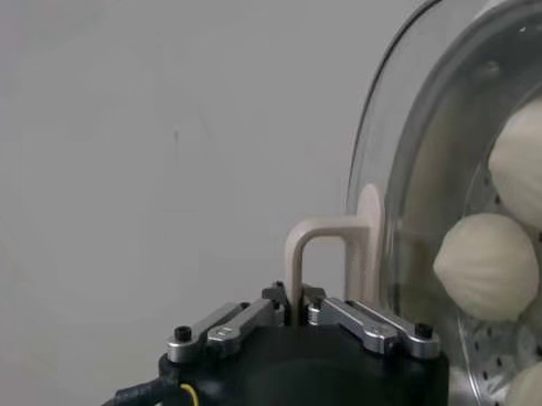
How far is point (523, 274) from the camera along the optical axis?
23.7 centimetres

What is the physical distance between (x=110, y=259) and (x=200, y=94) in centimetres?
25.5

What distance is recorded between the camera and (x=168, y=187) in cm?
49.1

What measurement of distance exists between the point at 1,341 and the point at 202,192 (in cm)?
34.4

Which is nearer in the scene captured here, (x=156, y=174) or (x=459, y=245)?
(x=459, y=245)

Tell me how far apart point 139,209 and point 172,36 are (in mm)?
237

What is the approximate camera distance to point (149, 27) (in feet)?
1.617

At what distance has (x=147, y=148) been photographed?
1.615ft

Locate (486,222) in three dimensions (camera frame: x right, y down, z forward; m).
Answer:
(0.156, 0.014, 0.260)

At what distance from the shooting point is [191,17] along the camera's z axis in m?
0.491

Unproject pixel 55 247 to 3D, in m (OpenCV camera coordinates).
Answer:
(-0.294, 0.061, 0.493)

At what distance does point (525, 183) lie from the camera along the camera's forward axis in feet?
0.749

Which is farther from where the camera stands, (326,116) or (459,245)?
(326,116)

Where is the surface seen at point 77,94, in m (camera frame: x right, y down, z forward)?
(-0.265, -0.149, 0.496)

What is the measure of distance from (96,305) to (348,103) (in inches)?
17.22

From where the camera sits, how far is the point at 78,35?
0.496m

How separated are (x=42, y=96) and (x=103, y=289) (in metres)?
0.278

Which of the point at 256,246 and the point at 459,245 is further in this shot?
the point at 256,246

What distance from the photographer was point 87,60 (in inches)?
19.52

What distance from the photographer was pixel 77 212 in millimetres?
493

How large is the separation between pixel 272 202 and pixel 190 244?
4.87 inches
